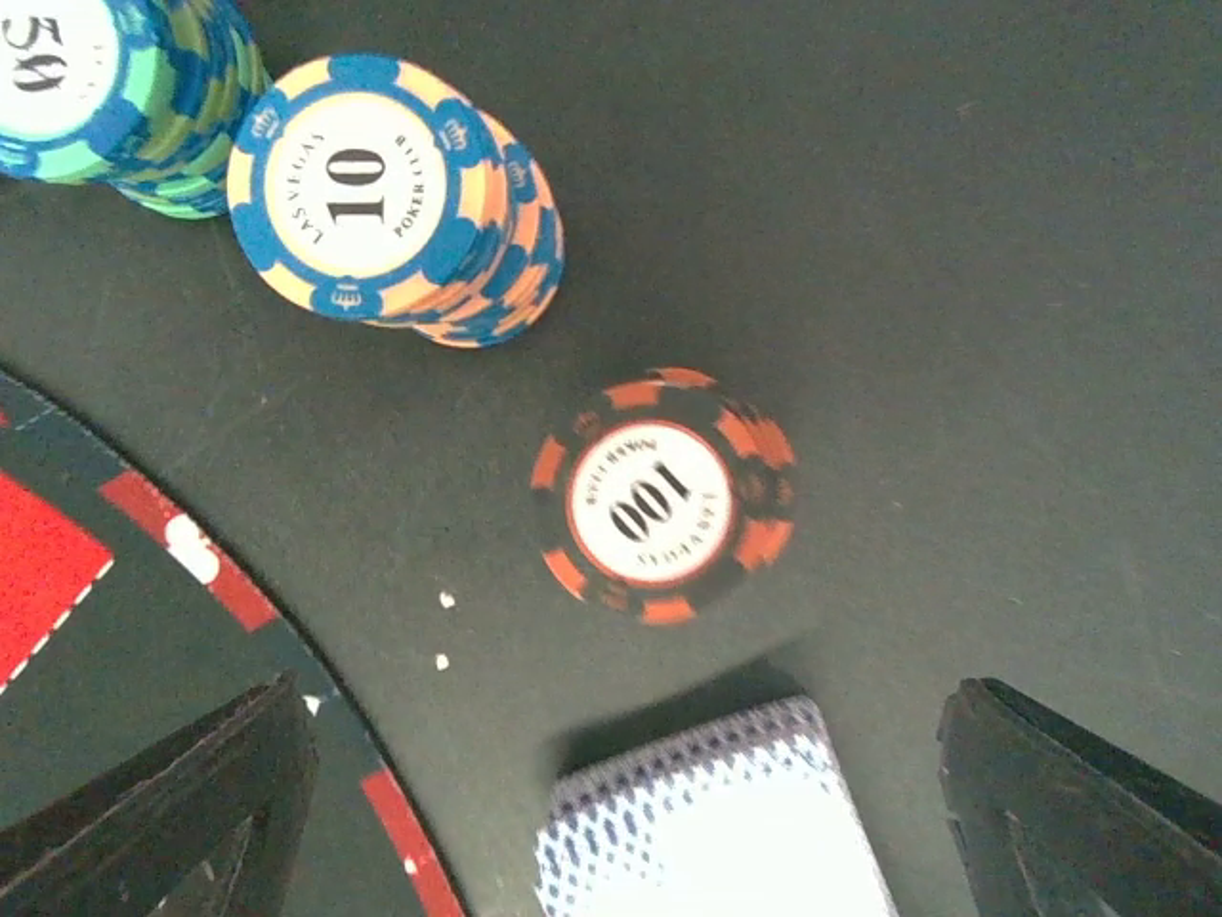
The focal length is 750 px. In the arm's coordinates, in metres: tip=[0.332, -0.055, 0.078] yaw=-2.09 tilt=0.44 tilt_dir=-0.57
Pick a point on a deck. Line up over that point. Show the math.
Deck: pixel (718, 831)
Going straight down, the gripper lands at: (616, 609)
Offset right in the picture ~ 0.020 m
Offset up in the picture ~ -0.041 m
Picture right, in the arm's axes = (cos(yaw), sin(yaw)) = (cos(-2.09), sin(-2.09)) = (-0.496, -0.868)
Picture up, in the arm's axes = (-sin(yaw), cos(yaw)) = (0.868, -0.496)
Move = offset right * picture right + offset up * picture up = 0.020 * (-0.496, -0.868) + (-0.041) * (0.868, -0.496) = (-0.046, 0.003) m
Goal = tip + move = (0.332, -0.055) + (-0.046, 0.003) = (0.286, -0.052) m
Length of the move = sqrt((-0.046)**2 + 0.003**2) = 0.046 m
Lined up before the move (within 0.02 m)? 0.046 >= 0.02, so no
